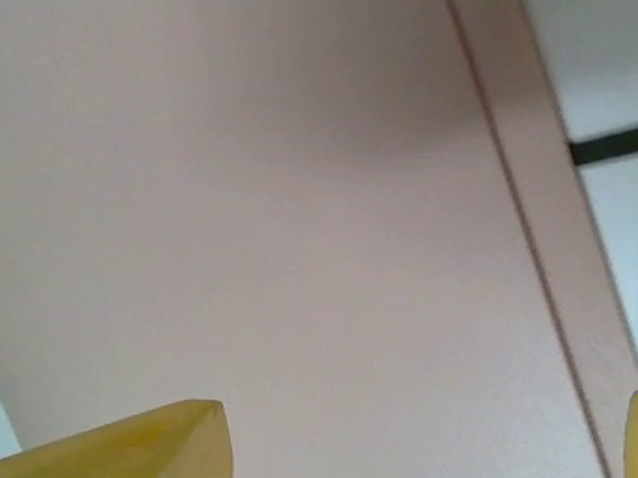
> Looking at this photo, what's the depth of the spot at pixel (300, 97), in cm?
13.5 centimeters
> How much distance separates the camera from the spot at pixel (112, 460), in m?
0.080 meters
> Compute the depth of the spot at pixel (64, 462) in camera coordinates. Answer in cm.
8.0 centimeters
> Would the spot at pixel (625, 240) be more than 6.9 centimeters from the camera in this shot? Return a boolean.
true
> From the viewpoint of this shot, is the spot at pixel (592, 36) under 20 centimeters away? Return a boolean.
true
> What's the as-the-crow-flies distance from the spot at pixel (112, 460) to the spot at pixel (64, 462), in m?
0.005 meters
